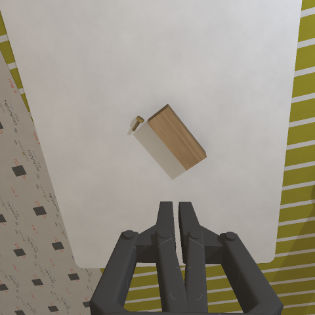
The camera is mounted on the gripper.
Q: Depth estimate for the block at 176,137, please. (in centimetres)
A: 36.8 centimetres
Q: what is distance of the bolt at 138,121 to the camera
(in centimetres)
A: 37.2 centimetres
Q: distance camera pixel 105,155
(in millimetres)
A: 410 millimetres
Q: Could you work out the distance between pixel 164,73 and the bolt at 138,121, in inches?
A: 2.9 inches
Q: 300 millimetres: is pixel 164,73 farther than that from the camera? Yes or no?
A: yes
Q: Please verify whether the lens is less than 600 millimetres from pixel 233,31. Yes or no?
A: yes
